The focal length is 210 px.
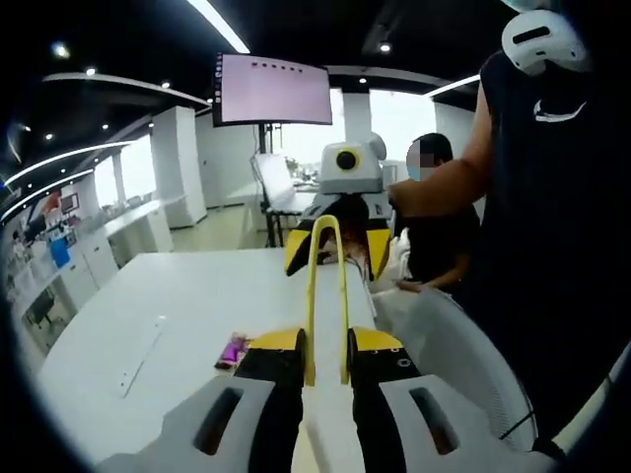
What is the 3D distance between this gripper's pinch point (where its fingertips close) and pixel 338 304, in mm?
429

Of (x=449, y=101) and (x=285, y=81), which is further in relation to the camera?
(x=449, y=101)

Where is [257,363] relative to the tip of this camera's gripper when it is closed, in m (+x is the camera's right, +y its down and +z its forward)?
(-0.025, -0.001, -0.053)

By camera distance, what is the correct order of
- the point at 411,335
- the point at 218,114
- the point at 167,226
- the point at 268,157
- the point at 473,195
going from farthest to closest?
the point at 167,226 > the point at 268,157 > the point at 218,114 > the point at 411,335 > the point at 473,195

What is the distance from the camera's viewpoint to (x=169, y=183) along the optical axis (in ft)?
10.628

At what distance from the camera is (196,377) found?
1.012 ft

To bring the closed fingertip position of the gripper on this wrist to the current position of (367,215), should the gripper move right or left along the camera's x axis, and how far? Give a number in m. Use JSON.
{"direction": "right", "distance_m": 0.054}

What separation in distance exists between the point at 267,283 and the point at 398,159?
15.121 ft

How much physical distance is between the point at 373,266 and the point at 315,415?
0.292 meters

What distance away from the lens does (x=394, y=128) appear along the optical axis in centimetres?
408.7

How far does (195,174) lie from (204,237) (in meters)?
1.650

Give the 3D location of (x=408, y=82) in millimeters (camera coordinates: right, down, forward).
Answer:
(1971, -3702, 3547)

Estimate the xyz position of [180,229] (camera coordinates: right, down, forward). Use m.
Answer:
(-2.983, -0.236, 3.601)

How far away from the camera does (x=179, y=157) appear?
3087 millimetres

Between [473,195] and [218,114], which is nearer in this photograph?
[473,195]

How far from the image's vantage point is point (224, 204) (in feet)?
14.859

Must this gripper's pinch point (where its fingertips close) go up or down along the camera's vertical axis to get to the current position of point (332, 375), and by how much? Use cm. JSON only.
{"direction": "down", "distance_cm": 21.0}

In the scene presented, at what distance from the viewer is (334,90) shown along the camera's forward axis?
373.5 centimetres

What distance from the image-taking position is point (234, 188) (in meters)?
4.411

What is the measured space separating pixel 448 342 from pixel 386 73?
14.408ft

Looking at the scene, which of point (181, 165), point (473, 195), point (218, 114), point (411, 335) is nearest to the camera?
point (473, 195)

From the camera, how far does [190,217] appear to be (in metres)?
3.528

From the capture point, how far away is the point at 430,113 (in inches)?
154.27

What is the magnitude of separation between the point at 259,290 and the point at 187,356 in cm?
30.4

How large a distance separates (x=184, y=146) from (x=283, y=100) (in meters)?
3.813

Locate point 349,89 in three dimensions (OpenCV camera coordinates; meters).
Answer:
(0.559, -3.368, 3.739)

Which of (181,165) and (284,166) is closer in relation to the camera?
(284,166)
